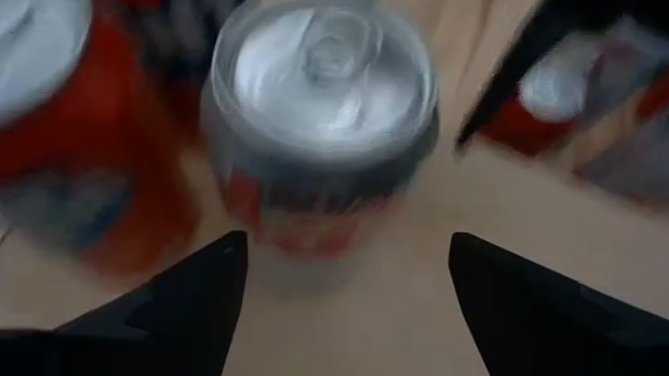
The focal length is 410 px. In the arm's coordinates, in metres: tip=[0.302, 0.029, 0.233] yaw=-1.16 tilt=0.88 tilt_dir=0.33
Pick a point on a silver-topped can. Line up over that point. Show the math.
Silver-topped can: at (319, 111)
Going straight down, the gripper lands at: (319, 321)
Error right in the image ~ -0.012 m
Error up in the image ~ 0.031 m
Image right, in the arm's axes = (cos(yaw), sin(yaw)) = (cos(-1.16), sin(-1.16)) = (0.399, -0.917)
Image up, in the arm's axes = (-sin(yaw), cos(yaw)) = (0.917, 0.399)
Move = error right * image right + error up * image up = -0.012 * (0.399, -0.917) + 0.031 * (0.917, 0.399) = (0.024, 0.023) m
Goal = tip + move = (0.302, 0.029) + (0.024, 0.023) = (0.326, 0.052) m
Length of the move = sqrt(0.024**2 + 0.023**2) = 0.033 m
Lined up before moving (within 0.02 m)? 0.033 >= 0.02, so no
